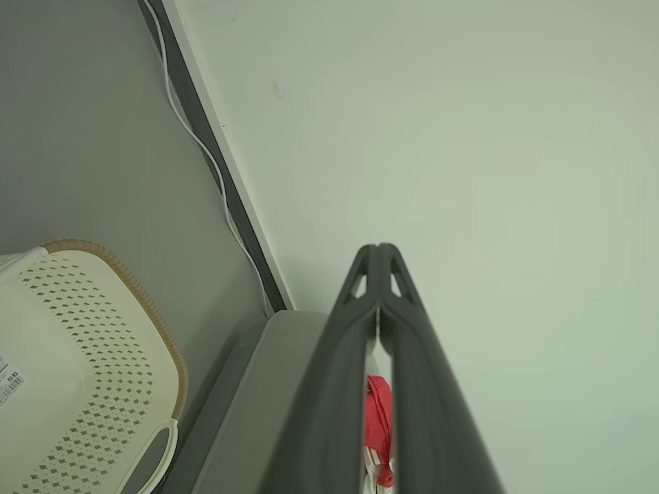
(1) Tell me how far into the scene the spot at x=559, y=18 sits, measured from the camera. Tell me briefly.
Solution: Roughly 388 millimeters from the viewpoint.
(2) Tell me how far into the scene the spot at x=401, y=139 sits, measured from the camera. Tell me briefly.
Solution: Roughly 558 millimeters from the viewpoint.
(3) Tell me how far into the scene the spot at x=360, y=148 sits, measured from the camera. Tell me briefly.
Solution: Roughly 590 millimeters from the viewpoint.
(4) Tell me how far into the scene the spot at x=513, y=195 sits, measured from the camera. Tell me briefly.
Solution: Roughly 568 millimeters from the viewpoint.
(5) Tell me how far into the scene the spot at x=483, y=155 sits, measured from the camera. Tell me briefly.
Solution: Roughly 538 millimeters from the viewpoint.
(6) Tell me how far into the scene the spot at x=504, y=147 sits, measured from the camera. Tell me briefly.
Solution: Roughly 520 millimeters from the viewpoint.
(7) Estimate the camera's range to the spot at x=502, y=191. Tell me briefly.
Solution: Maybe 571 millimeters.
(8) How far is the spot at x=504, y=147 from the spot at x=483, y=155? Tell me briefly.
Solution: Roughly 35 millimeters.
